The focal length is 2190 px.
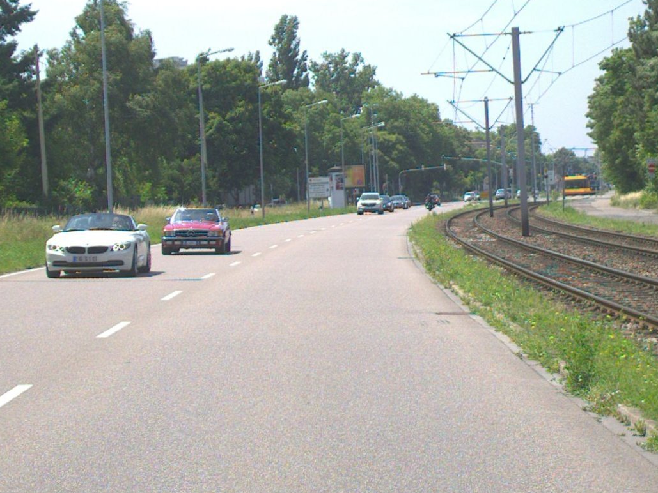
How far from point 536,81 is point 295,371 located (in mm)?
60529

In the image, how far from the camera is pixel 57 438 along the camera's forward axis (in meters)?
13.4

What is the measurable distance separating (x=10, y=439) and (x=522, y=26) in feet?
216

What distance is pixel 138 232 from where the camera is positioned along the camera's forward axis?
4346 cm

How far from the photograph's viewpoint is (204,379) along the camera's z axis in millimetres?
17536

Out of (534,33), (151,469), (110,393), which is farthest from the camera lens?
(534,33)

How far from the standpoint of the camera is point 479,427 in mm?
13899

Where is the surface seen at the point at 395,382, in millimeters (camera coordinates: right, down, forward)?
(521, 1054, 17136)

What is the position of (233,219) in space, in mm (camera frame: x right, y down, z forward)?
(-2695, -759, 61635)

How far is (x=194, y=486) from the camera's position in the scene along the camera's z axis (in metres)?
11.2

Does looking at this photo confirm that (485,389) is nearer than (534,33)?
Yes

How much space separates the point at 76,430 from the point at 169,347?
6.94m

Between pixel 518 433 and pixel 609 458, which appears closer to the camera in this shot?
pixel 609 458

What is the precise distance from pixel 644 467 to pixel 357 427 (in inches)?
100

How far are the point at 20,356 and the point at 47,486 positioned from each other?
8874 mm

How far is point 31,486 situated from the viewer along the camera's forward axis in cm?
1119

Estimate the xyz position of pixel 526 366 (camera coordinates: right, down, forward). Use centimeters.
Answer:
(166, 101, 1841)

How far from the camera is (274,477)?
37.3ft

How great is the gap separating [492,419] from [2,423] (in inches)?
125

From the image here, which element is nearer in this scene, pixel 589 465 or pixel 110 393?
pixel 589 465

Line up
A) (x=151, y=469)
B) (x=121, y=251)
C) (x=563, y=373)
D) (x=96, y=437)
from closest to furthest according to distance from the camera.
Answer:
(x=151, y=469)
(x=96, y=437)
(x=563, y=373)
(x=121, y=251)

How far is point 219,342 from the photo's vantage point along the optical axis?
847 inches

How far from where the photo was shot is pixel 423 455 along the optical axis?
12570mm
